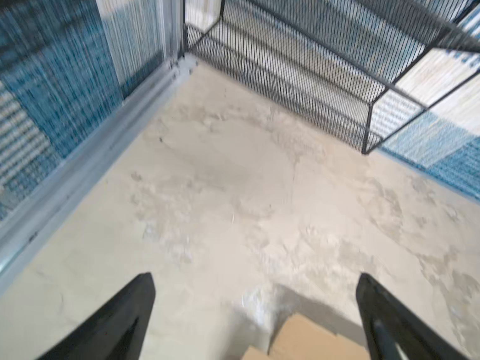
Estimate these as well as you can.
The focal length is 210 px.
Q1. Gripper needs to go left or right to reach the cardboard at (304, 340)?
A1. right

Q2. Gripper-frame vertical error to the cardboard at (304, 340)? Give it in millimeters.
A2. down: 211

Q3. So how far away from us is the cardboard at (304, 340) in this picture? Give it in millimeters. Leave out the unit.
A3. 261

